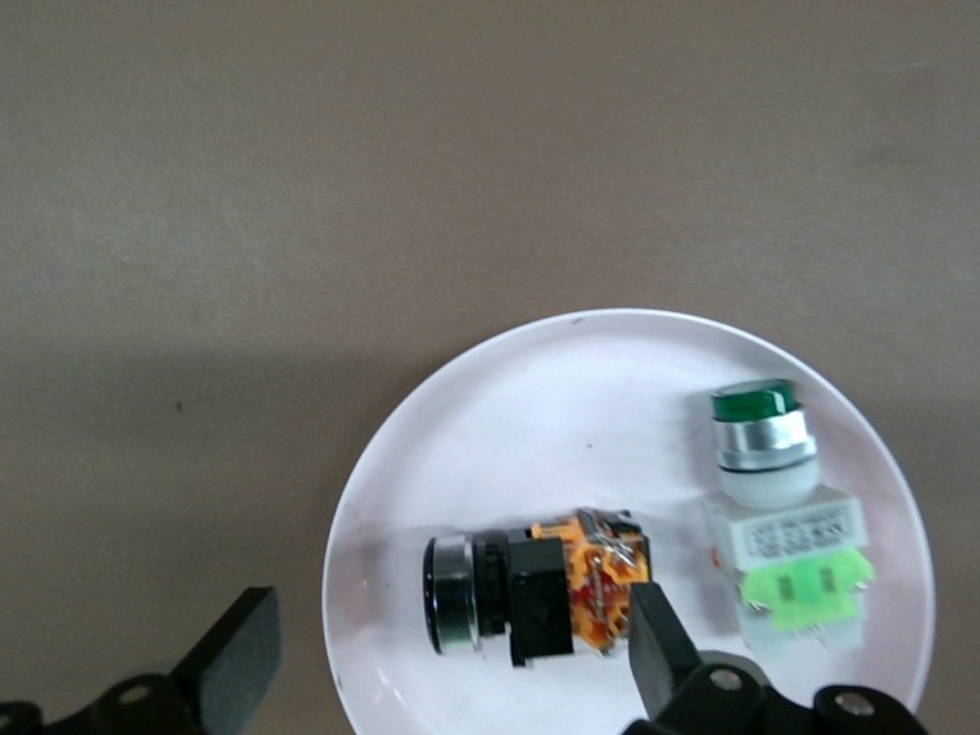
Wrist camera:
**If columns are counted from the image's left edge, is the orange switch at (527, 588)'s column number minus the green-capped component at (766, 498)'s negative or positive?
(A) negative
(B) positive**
A

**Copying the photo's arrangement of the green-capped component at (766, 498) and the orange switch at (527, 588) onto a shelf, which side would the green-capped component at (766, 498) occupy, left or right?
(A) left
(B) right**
B

